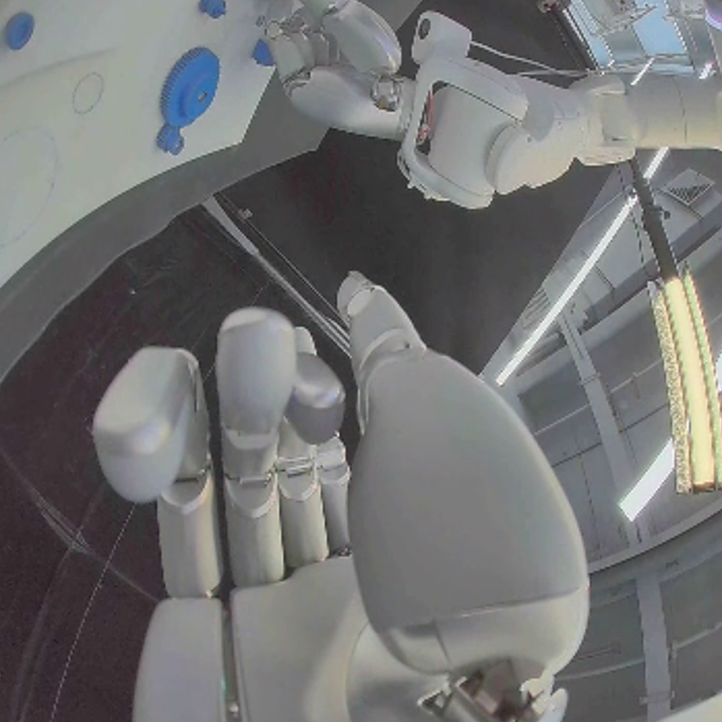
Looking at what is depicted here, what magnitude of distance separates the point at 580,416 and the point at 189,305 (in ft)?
10.198

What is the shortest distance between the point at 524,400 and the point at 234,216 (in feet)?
9.906

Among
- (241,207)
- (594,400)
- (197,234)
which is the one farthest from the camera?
(594,400)

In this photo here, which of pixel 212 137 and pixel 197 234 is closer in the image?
pixel 212 137

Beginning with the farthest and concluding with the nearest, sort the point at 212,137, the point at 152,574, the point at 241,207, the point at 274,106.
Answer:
the point at 241,207
the point at 152,574
the point at 274,106
the point at 212,137

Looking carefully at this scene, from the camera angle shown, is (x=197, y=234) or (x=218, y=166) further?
(x=197, y=234)

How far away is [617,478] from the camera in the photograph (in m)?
1.422

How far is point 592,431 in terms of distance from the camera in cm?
208.7

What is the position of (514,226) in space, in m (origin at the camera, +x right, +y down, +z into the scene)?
(0.737, -0.539, 1.186)

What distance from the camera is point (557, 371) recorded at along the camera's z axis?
255.7 centimetres

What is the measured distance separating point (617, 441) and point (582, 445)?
0.631 metres

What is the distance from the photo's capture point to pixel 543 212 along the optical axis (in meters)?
1.154

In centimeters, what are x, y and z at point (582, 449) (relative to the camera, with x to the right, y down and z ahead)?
(215.0, 65.9, 212.6)

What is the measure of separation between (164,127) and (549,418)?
320.2 centimetres

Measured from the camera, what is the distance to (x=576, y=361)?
215.1 cm

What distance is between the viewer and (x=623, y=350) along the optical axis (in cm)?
206.8

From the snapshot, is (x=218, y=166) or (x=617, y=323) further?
(x=617, y=323)

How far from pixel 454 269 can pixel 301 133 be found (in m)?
0.930

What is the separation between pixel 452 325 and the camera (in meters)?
1.386

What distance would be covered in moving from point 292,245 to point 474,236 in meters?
0.821

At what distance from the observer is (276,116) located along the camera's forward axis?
38.4 cm

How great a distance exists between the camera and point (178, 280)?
2.223ft

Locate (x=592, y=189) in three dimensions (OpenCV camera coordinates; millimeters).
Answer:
(1229, -775, 1090)
